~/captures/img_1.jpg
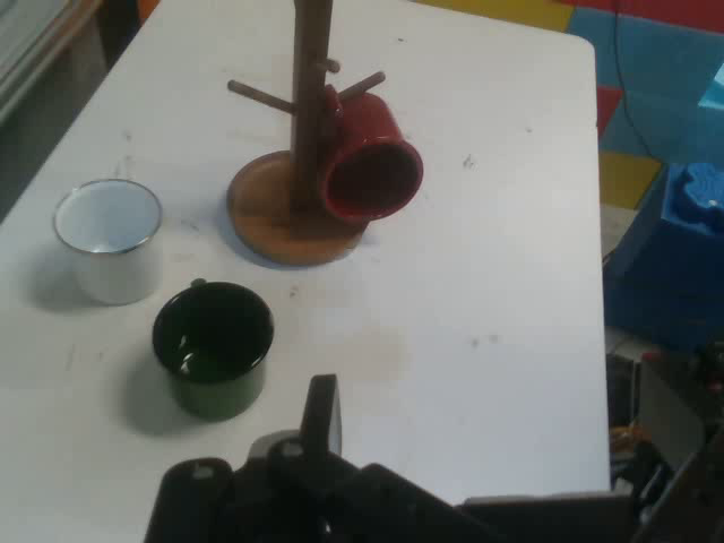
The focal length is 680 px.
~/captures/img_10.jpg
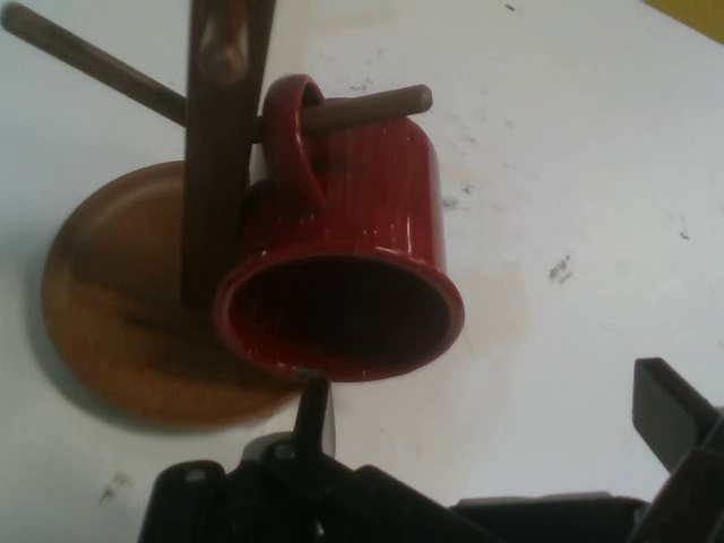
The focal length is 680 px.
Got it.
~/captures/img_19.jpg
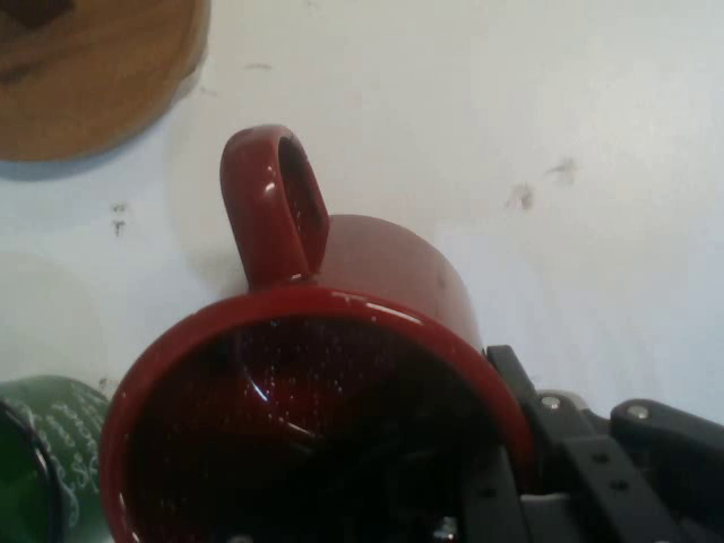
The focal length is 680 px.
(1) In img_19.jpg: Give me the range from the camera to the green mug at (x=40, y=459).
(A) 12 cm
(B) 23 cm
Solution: B
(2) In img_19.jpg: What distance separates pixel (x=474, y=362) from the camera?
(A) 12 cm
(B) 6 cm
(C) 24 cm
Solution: A
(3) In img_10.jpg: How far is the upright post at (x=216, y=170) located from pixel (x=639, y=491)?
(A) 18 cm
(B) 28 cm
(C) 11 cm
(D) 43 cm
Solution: B
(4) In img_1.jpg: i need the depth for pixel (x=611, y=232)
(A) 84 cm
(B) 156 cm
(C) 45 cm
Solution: B
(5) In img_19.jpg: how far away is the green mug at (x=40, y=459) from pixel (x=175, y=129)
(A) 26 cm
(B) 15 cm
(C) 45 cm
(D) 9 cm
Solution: B
